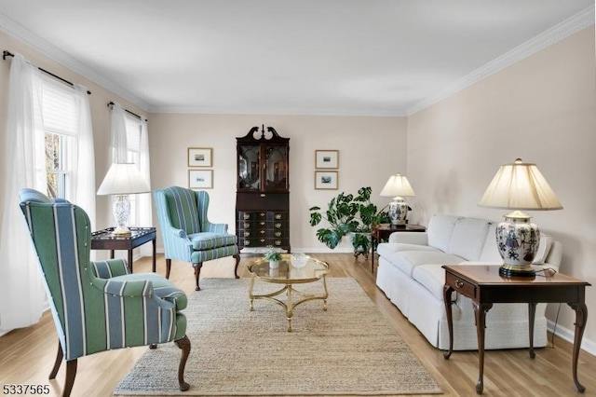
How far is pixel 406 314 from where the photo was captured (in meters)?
3.36

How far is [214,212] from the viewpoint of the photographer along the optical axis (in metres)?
6.36

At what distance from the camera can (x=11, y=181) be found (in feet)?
9.62

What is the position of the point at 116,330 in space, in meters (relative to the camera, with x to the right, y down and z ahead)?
(-1.01, 0.74, 2.05)

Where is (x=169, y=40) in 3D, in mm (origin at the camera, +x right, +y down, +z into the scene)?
(-1171, -1433, 3320)

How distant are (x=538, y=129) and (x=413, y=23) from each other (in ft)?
4.80

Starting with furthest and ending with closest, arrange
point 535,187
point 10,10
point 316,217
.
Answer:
point 316,217 → point 10,10 → point 535,187

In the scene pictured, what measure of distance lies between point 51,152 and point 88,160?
36 centimetres

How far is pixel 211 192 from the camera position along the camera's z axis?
6348mm

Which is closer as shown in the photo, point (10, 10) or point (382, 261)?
point (10, 10)

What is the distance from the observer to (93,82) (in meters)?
4.39

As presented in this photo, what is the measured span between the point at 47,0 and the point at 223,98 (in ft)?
9.92

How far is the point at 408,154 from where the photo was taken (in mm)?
6469

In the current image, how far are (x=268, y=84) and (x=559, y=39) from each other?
3073mm

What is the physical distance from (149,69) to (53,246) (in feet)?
9.51

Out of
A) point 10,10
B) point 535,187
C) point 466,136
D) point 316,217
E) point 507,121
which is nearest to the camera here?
point 535,187

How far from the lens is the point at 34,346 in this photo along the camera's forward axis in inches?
108

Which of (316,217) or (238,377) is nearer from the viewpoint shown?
(238,377)

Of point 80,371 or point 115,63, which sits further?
point 115,63

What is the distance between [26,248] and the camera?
3.04 meters

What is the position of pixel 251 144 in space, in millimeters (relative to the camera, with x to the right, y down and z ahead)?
(-760, -883, 6031)

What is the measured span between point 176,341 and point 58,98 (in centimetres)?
288

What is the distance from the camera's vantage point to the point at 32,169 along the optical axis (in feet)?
10.2
